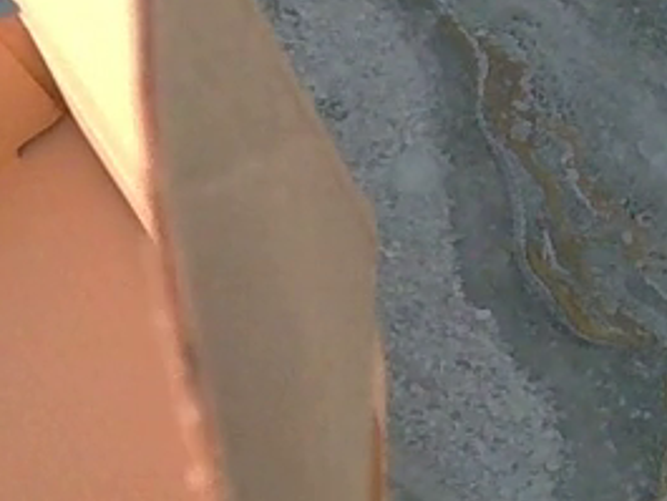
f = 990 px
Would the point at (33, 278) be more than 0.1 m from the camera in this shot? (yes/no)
yes
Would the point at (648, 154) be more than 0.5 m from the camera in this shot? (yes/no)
no
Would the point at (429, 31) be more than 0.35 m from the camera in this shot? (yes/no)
no
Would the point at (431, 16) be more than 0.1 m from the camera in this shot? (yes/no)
yes
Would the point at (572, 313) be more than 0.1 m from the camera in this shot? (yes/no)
yes
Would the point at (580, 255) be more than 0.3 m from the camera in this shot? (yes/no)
no
